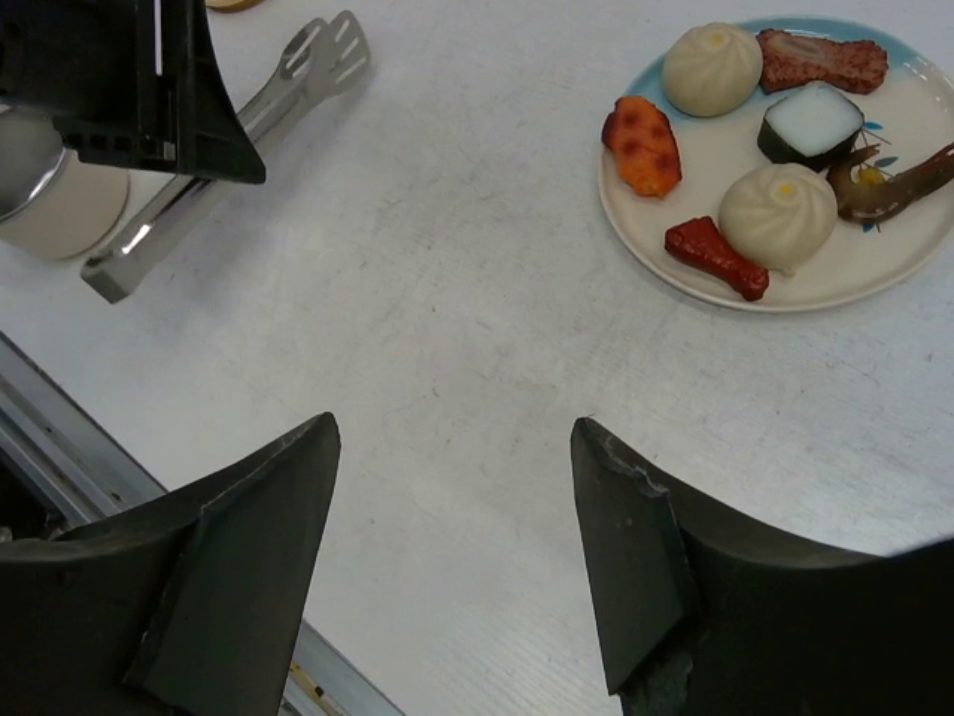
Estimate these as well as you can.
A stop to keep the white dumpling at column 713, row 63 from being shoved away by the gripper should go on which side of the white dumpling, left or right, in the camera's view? Right
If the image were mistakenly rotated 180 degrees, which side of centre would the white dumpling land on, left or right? Left
